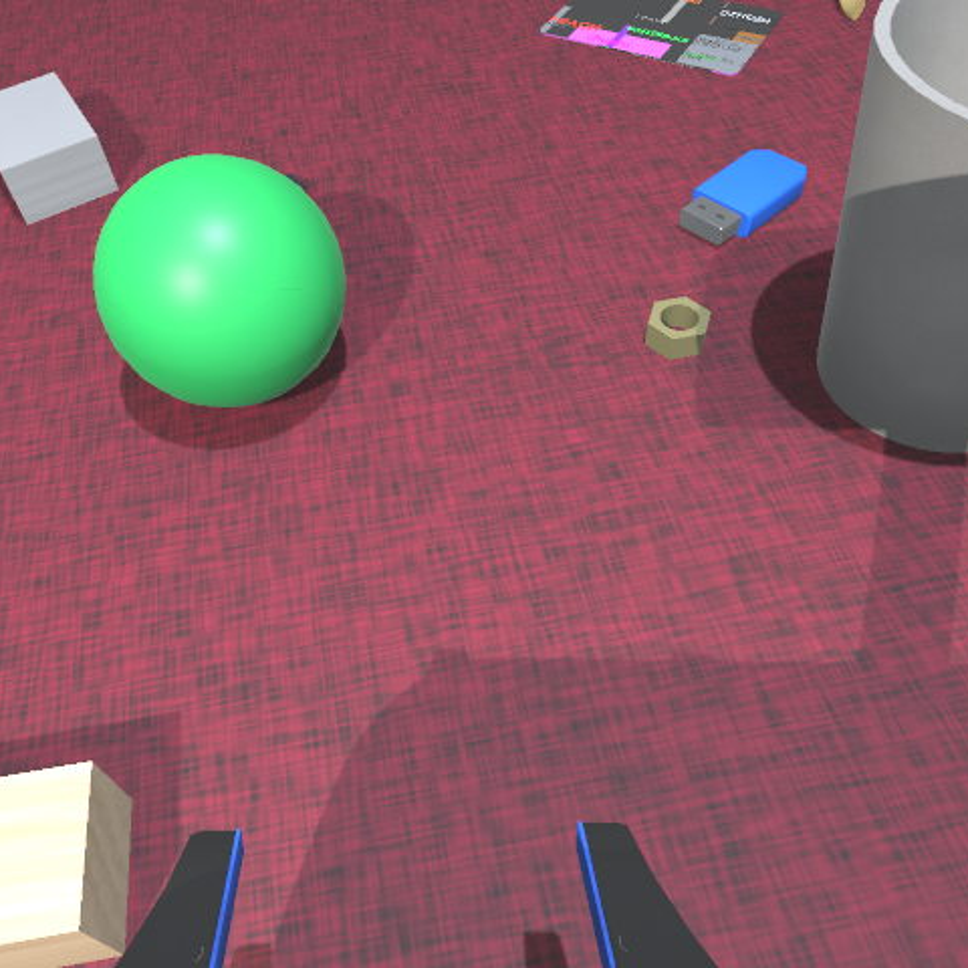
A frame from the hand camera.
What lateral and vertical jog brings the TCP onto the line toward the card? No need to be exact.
0.11 metres to the right and 0.09 metres up, then it's aligned.

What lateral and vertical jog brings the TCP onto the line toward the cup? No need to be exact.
0.11 metres to the right and 0.06 metres up, then it's aligned.

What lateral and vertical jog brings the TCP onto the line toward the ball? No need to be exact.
0.04 metres to the left and 0.04 metres up, then it's aligned.

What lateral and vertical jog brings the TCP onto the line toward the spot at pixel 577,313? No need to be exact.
0.05 metres to the right and 0.02 metres up, then it's aligned.

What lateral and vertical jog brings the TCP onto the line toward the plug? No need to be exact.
0.11 metres to the right and 0.05 metres up, then it's aligned.

